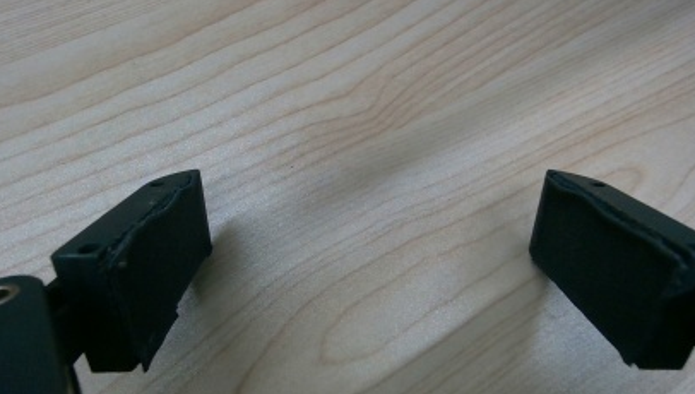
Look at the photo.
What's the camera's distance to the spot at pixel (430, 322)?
approximately 97 mm
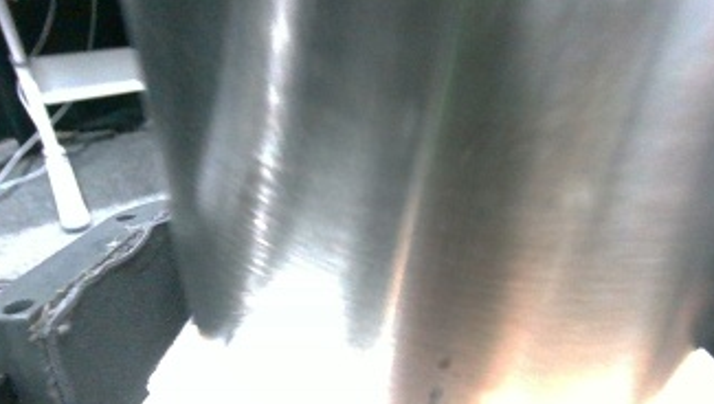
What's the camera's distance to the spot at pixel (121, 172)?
approximately 1829 mm
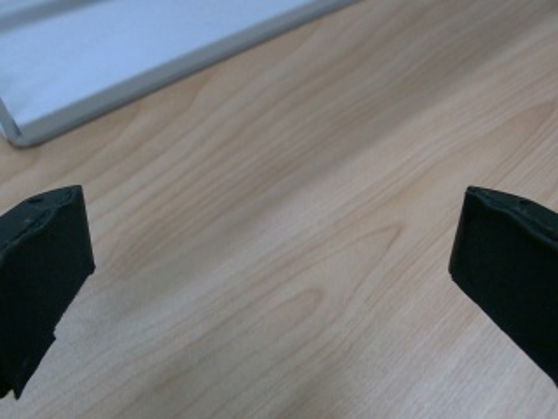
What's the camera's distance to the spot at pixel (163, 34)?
approximately 213 mm
